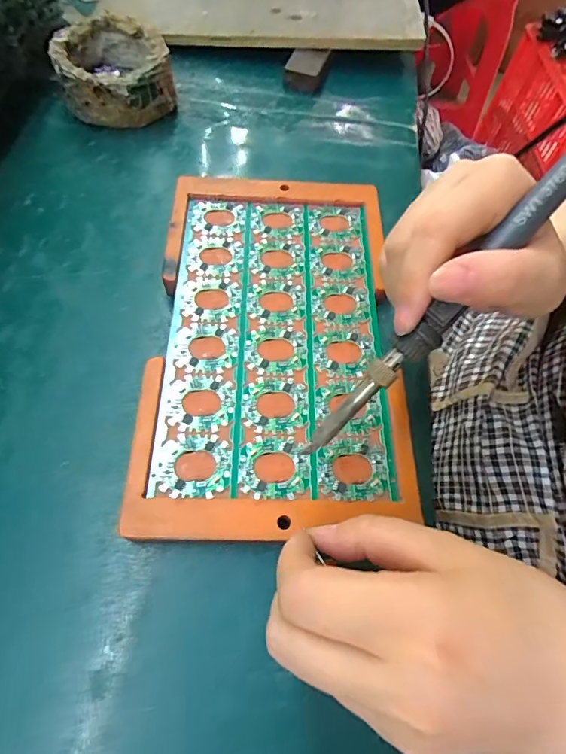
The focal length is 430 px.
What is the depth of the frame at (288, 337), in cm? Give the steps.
Edges: (270, 181), (270, 541)
Real size ~ 21.0 cm
Size in pixels = 541 - 181 = 360 px
Depth = focal length * real size / size in pixels = 430 * 21.0 / 360 = 25.1 cm
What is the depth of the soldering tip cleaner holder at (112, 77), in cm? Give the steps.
Edges: (53, 68), (171, 69)
Real size ~ 9.4 cm
Size in pixels = sqrt((171 - 53)**2 + (69 - 68)**2) = 118 px
Depth = focal length * real size / size in pixels = 430 * 9.4 / 118 = 34.3 cm
